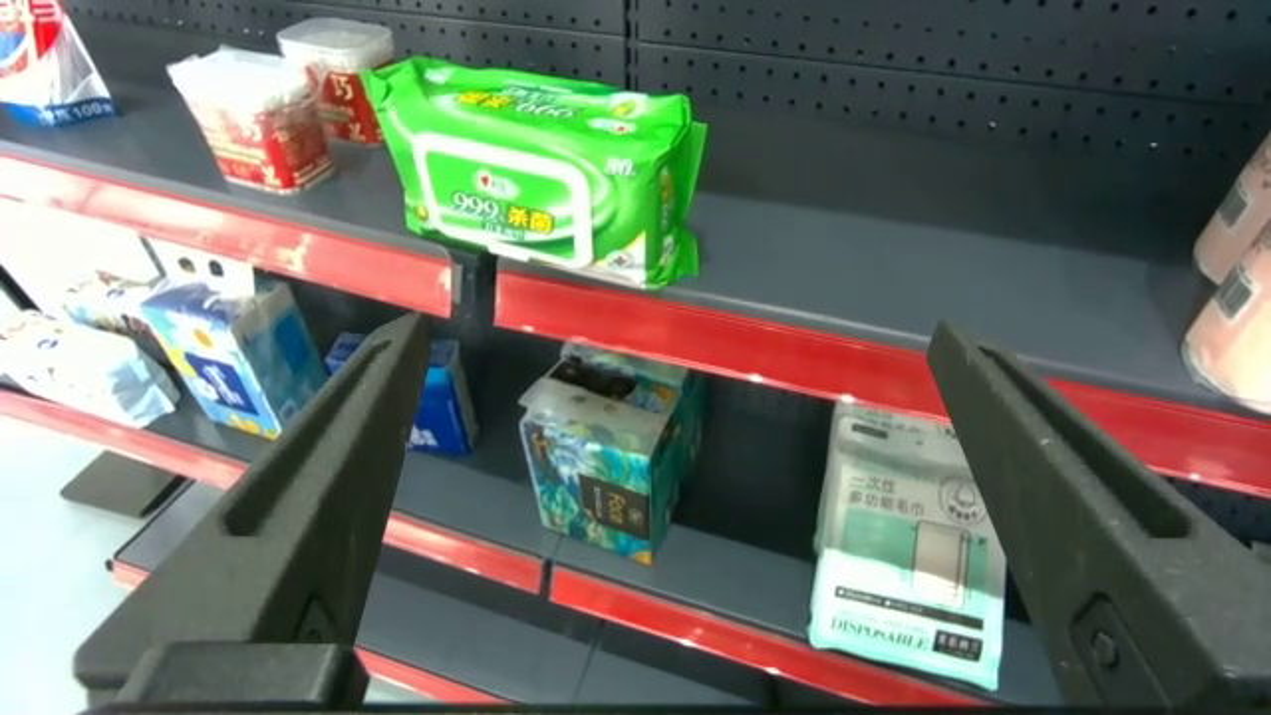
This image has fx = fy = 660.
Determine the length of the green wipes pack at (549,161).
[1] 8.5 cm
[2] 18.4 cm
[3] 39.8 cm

2

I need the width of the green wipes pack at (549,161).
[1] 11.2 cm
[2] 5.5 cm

1

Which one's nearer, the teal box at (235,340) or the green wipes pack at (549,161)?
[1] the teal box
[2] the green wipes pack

2

